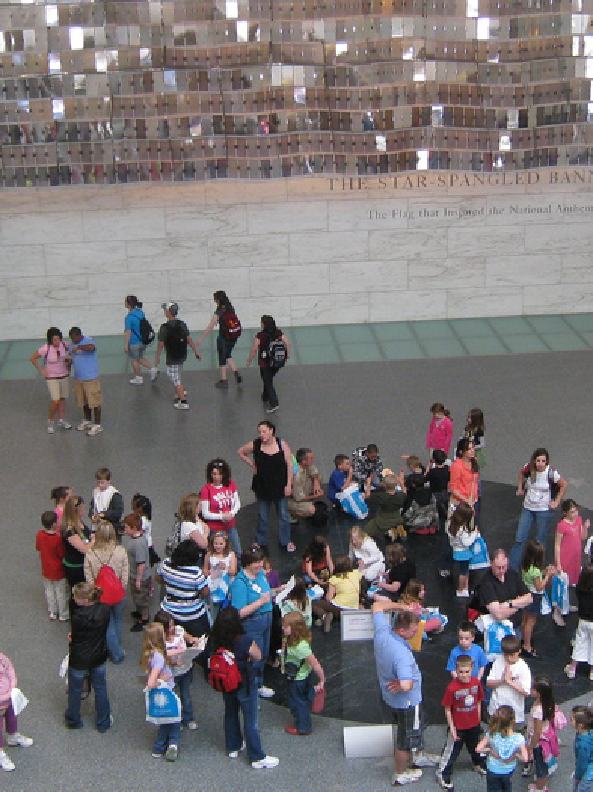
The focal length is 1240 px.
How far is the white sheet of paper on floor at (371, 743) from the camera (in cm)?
857.8
